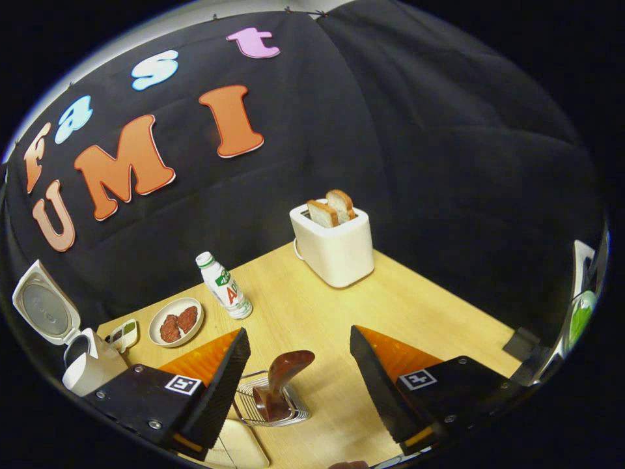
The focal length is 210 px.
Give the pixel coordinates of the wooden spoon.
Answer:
[283,381]

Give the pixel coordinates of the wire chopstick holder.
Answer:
[271,404]

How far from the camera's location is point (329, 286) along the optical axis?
477 mm

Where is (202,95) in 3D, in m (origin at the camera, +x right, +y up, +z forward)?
(-0.342, 0.523, 0.463)

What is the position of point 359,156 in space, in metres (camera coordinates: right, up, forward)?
(0.191, 0.355, 0.771)

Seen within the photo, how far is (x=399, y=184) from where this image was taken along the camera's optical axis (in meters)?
0.785

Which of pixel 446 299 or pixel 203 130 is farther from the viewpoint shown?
pixel 203 130

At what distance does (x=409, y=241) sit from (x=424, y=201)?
240 millimetres

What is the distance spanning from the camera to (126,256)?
53.6 centimetres

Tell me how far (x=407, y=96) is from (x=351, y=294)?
0.757 metres

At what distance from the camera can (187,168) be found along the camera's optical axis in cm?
54.7

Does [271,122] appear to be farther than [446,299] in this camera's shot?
Yes

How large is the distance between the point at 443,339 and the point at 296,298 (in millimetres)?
340

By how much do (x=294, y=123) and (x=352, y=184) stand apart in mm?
349

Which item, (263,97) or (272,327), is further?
(263,97)

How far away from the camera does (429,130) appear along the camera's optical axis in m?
0.553

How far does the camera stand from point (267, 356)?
1.076 feet

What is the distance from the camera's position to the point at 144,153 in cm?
45.5

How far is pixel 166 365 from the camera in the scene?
0.070 meters
